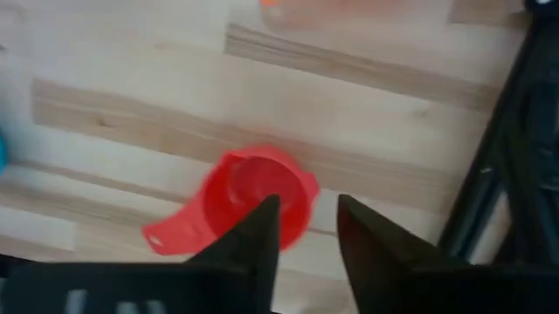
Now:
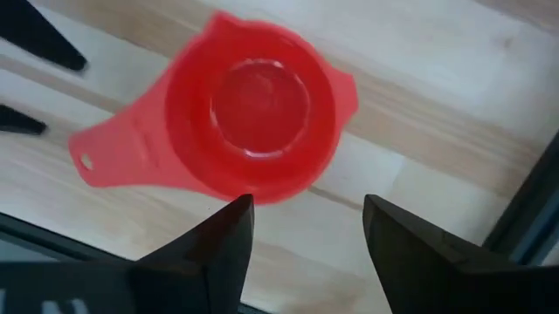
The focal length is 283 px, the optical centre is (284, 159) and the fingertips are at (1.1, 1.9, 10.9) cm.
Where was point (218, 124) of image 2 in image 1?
[238, 200]
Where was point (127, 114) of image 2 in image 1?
[180, 215]
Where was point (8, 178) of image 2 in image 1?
[96, 251]
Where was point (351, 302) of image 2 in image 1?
[346, 300]
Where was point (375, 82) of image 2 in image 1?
[336, 153]
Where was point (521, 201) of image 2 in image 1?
[453, 216]
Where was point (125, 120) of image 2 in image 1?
[179, 218]
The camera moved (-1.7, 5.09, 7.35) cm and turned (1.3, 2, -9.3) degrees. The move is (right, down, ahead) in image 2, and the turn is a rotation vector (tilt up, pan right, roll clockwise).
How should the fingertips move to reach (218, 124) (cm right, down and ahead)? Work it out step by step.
Match in image 1: (238, 200)
Lens distortion: small
Without the rotation = (238, 200) rotated by (-1.3, -2, 9.3) degrees = (221, 198)
Shift in y = 198 − 124 = 74 px
Pixels from centre = 198 − 159 = 39 px
Depth = (focal length × move down − pixels from centre × move ahead) / shift = (283 × 5.09 − 39 × 7.35) / 74 = (1440.47 − 286.65) / 74 = 1153.82 / 74 = 15.6 cm
Right of the camera = (x − centre x) × depth / focal length = (218 − 284) × 15.6 / 283 = -3.6 cm
Down from the camera = (y − centre y) × depth / focal length = (124 − 159) × 15.6 / 283 = -1.9 cm
Offset = (right, down, depth) − fingertips = (-3.6, -1.9, 15.6) − (1.1, 1.9, 10.9) = (-4.7, -3.8, 4.7) cm
Between the fingers? no
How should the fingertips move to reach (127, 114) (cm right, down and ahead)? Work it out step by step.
Match in image 1: (180, 215)
Lens distortion: small
Without the rotation = (180, 215) rotated by (-1.3, -2, 9.3) degrees = (160, 204)
Shift in y = 204 − 114 = 90 px
Pixels from centre = 204 − 159 = 45 px
Depth = (focal length × move down − pixels from centre × move ahead) / shift = (283 × 5.09 − 45 × 7.35) / 90 = (1440.47 − 330.75) / 90 = 1109.72 / 90 = 12.3 cm
Right of the camera = (x − centre x) × depth / focal length = (127 − 284) × 12.3 / 283 = -6.8 cm
Down from the camera = (y − centre y) × depth / focal length = (114 − 159) × 12.3 / 283 = -2.0 cm
Offset = (right, down, depth) − fingertips = (-6.8, -2.0, 12.3) − (1.1, 1.9, 10.9) = (-7.9, -3.9, 1.4) cm
Between the fingers? no
